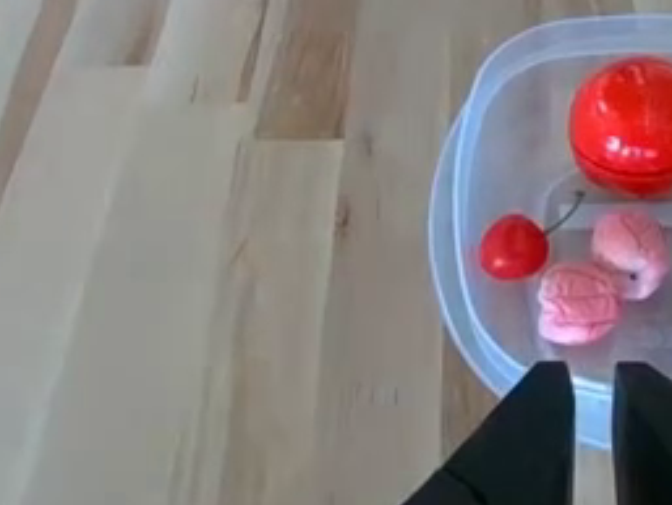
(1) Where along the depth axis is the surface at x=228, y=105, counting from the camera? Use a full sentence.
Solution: The surface at x=228, y=105 is at a depth of 15.4 in.
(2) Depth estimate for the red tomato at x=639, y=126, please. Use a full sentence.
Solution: Seen from the camera, the red tomato at x=639, y=126 lies at a depth of 11.3 in.
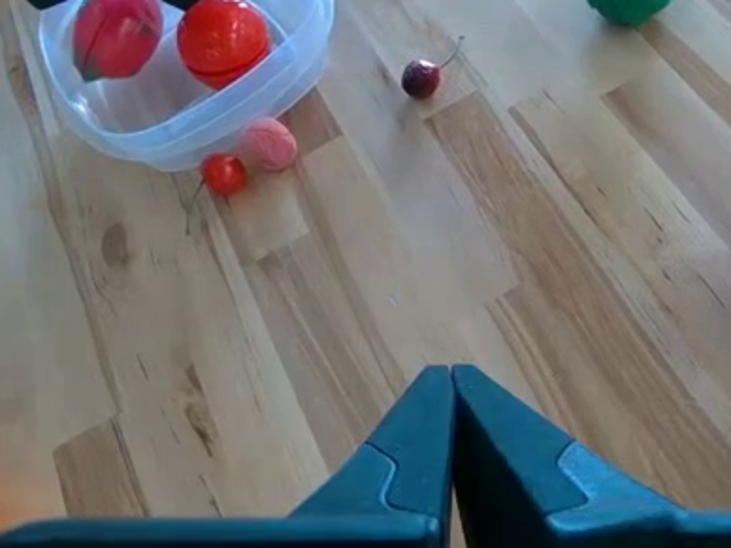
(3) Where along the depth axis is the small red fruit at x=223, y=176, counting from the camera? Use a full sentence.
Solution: The small red fruit at x=223, y=176 is at a depth of 14.6 in.
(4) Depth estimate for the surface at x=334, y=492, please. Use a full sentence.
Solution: Seen from the camera, the surface at x=334, y=492 lies at a depth of 2.5 in.
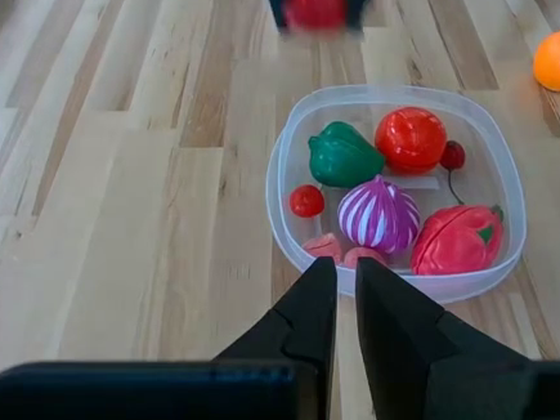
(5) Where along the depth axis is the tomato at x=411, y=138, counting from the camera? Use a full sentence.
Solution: The tomato at x=411, y=138 is at a depth of 11.9 in.
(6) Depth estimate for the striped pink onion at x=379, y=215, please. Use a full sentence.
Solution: Seen from the camera, the striped pink onion at x=379, y=215 lies at a depth of 10.9 in.
